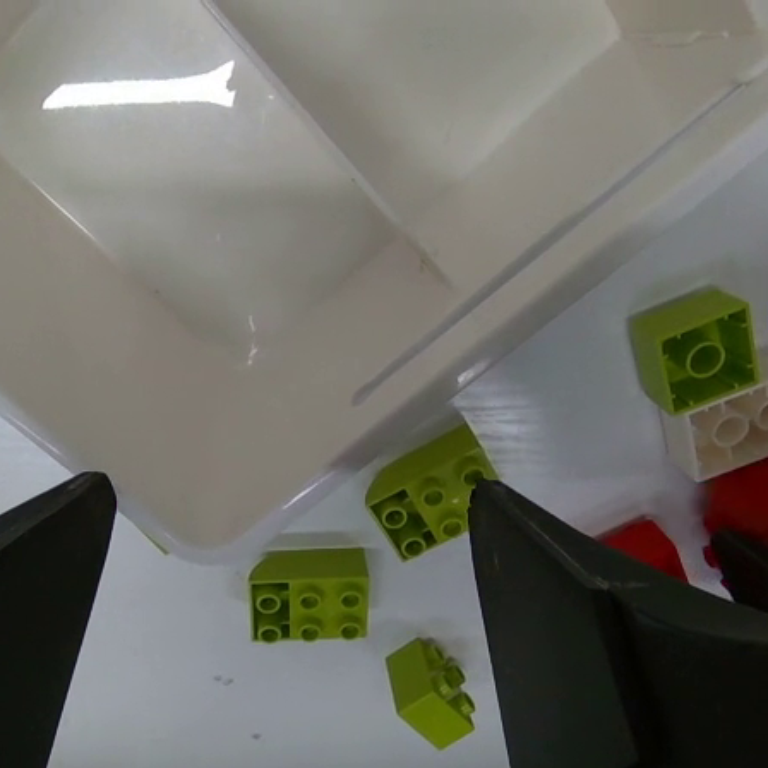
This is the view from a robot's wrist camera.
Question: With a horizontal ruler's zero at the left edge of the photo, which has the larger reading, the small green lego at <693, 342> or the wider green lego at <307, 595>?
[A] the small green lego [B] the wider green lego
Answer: [A]

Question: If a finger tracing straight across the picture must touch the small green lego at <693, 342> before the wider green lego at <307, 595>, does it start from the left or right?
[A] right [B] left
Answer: [A]

